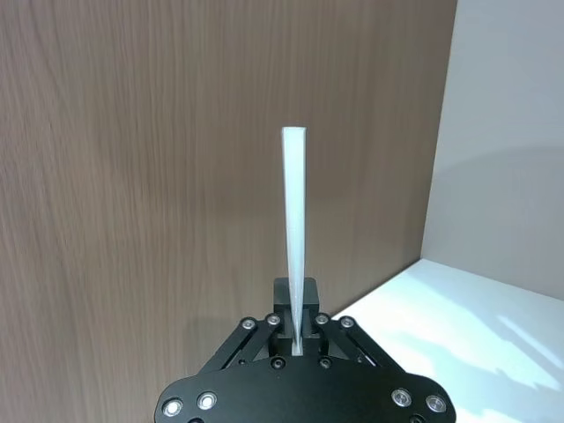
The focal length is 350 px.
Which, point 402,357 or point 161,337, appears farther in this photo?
point 402,357

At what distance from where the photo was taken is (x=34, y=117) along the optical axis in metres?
0.216

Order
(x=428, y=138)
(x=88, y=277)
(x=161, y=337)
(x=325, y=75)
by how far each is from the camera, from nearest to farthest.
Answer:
(x=88, y=277) < (x=161, y=337) < (x=325, y=75) < (x=428, y=138)

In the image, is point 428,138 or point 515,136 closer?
point 515,136

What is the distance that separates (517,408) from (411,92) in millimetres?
455

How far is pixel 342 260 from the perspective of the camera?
532 mm

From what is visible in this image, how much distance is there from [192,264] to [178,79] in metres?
0.165

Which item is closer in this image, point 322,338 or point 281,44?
point 322,338

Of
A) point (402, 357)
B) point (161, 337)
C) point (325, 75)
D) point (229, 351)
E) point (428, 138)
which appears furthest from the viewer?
point (428, 138)

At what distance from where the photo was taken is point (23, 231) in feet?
0.736

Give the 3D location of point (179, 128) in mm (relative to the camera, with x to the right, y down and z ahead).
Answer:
(-85, -71, 288)

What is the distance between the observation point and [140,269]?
29.1 centimetres

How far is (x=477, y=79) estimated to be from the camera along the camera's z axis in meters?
0.589

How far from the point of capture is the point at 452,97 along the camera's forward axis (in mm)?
624

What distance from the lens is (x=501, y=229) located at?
0.629 metres

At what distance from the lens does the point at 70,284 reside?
9.95 inches

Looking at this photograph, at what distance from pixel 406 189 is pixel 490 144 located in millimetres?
158

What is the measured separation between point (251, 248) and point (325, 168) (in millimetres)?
146

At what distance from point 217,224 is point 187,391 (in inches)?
9.11

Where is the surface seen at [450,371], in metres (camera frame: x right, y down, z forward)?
(0.217, 0.203, 0.440)

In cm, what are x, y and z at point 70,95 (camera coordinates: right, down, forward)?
(-13.9, -7.8, 22.7)

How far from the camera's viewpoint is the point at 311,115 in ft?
1.322

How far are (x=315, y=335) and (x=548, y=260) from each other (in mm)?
624
